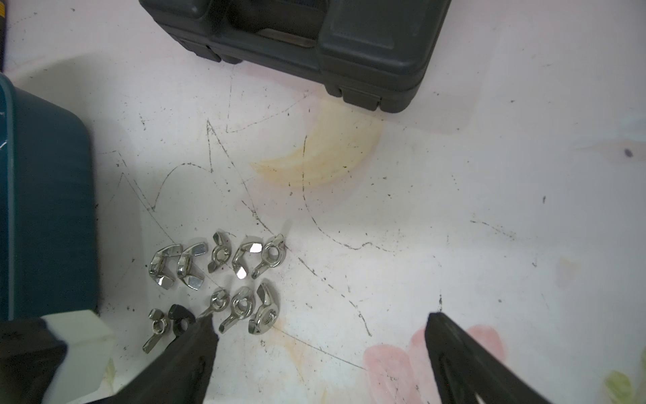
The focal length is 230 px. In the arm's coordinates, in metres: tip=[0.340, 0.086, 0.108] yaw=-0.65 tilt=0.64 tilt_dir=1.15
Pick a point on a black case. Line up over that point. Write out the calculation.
Black case: pixel (355, 45)
Where the gripper would land: (339, 283)
Gap right in the picture ≈ 0.016 m
Gap up in the picture ≈ 0.142 m
Picture right, in the arm's axes = (cos(yaw), sin(yaw)) = (cos(-0.65), sin(-0.65)) = (0.796, -0.605)
Picture up, in the arm's axes = (-sin(yaw), cos(yaw)) = (0.605, 0.796)
Move = gap right · picture right + gap up · picture up = 0.016 · (0.796, -0.605) + 0.142 · (0.605, 0.796) = (0.099, 0.103) m
New position = tip + move = (0.340, 0.086) + (0.099, 0.103) = (0.439, 0.189) m
Length of the move = √(0.099² + 0.103²) = 0.143 m
Lined up before the move (within 0.02 m)? 0.143 ≥ 0.02, so no
